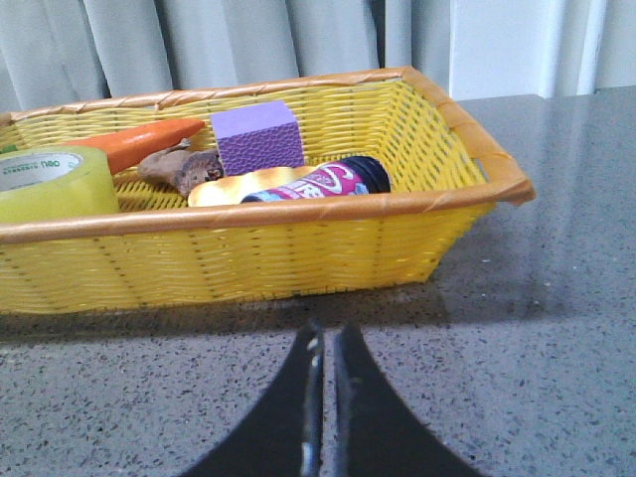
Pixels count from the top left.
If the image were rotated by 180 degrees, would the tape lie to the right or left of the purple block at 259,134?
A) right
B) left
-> A
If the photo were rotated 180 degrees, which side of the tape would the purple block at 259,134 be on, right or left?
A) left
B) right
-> A
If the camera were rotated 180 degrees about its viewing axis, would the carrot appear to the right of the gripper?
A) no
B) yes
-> B
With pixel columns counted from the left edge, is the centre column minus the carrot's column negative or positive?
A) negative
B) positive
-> B
